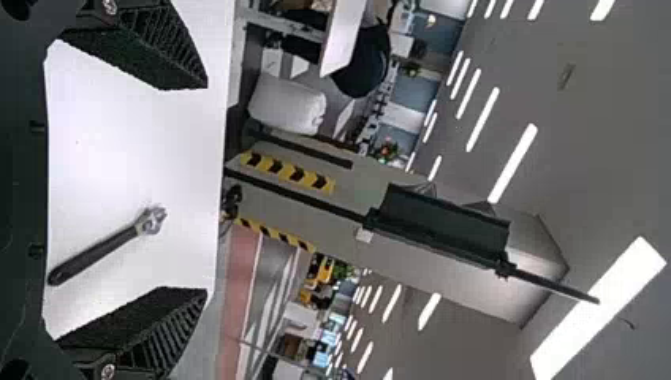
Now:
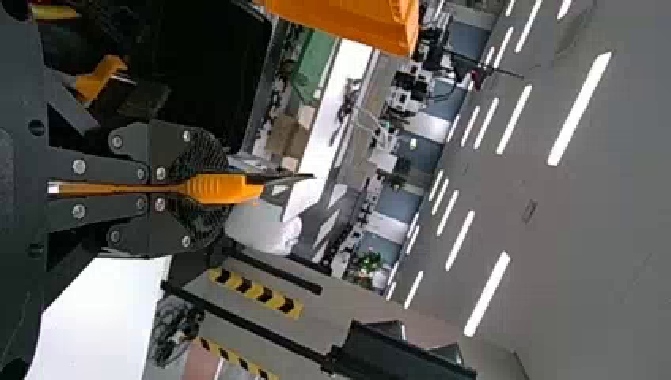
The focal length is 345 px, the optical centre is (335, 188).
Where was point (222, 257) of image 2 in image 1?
[252, 140]
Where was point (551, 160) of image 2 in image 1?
[596, 15]
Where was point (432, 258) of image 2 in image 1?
[452, 142]
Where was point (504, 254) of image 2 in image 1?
[530, 127]
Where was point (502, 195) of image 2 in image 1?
[532, 65]
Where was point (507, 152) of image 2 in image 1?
[541, 15]
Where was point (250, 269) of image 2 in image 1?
[281, 150]
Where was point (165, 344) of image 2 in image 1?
hidden
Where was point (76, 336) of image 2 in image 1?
[166, 132]
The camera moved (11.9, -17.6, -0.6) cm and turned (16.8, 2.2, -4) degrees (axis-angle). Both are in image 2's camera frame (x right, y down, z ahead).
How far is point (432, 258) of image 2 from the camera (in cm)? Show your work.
In image 1: (452, 142)
Lens distortion: small
With the camera's turn undone = (452, 142) rotated by (-16.8, -2.2, 4) degrees = (438, 252)
Shift in x = 438 − 432 = 6 px, too small to triangulate
Depth ≈ 810.2 cm
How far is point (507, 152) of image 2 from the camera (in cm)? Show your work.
In image 1: (541, 15)
Lens distortion: small
With the camera's turn undone = (541, 15) rotated by (-16.8, -2.2, 4) degrees = (514, 143)
Shift in y = 143 − 152 = -9 px, too small to triangulate
Depth ≈ 583.1 cm
